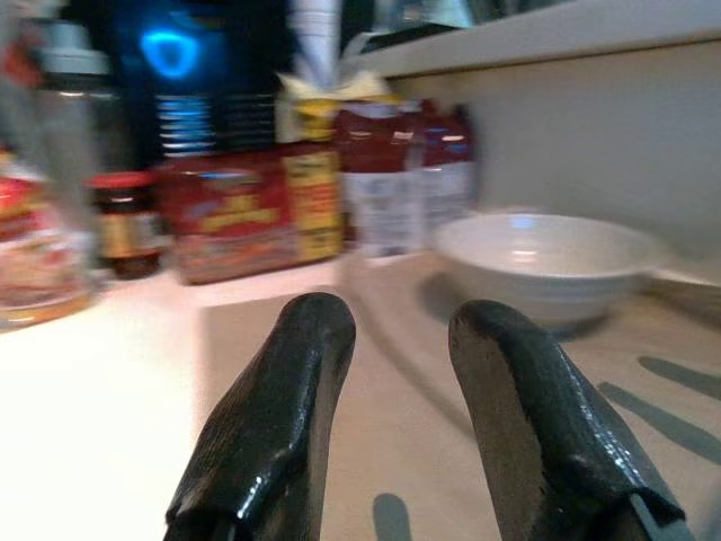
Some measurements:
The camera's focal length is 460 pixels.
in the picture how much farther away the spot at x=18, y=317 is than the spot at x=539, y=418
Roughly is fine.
32 centimeters.
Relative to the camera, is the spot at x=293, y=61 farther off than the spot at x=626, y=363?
Yep.
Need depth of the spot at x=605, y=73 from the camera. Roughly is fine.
38 centimeters.
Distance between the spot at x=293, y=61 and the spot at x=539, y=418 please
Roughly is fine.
68 centimeters.
